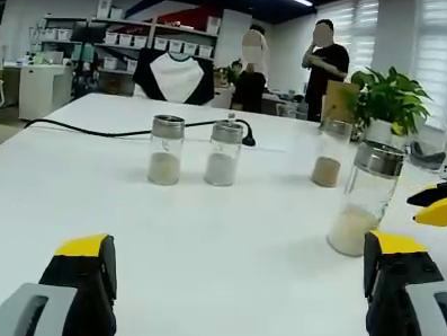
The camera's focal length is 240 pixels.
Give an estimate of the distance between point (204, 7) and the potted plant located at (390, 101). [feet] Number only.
15.7
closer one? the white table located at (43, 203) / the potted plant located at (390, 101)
white table
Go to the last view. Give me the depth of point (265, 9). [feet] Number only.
14.3
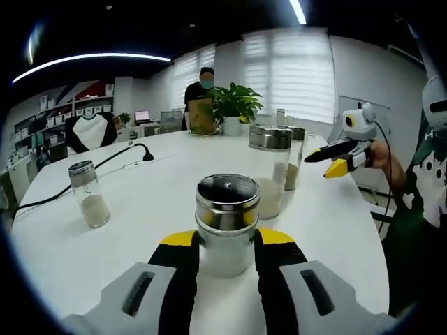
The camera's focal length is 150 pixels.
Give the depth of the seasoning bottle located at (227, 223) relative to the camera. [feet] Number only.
0.3
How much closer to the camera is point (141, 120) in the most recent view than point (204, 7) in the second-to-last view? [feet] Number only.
5.1
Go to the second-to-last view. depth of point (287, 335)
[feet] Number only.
0.4
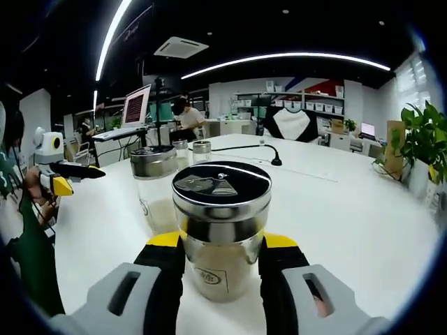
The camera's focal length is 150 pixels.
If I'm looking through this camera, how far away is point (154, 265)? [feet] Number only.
0.2
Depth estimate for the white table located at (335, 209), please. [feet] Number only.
0.7
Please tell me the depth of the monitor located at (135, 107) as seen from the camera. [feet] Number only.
2.3
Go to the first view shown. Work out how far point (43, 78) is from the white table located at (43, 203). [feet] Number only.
10.4
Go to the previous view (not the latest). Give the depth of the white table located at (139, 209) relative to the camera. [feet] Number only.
0.6
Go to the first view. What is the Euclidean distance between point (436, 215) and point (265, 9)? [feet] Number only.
18.1
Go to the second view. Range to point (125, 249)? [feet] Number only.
0.4
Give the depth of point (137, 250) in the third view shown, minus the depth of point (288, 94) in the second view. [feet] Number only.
-6.3
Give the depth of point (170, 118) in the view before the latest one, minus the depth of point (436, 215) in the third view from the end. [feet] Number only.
7.3
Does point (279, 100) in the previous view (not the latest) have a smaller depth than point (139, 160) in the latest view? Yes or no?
No.
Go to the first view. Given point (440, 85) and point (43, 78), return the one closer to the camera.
point (440, 85)
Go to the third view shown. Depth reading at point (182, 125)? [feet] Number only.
7.6
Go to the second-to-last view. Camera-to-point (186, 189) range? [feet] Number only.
0.9
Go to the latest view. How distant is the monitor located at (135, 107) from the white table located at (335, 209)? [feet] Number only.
3.2
